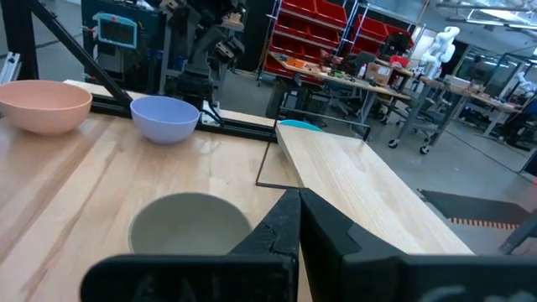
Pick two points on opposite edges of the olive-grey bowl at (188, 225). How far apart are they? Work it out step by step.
Physical span ≈ 14.6 cm
Opposite edges: (132, 223), (248, 223)
Span in pixels = 248 − 132 = 116 px
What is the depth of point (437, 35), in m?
3.015
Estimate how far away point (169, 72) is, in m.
2.626
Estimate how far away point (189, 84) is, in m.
0.665
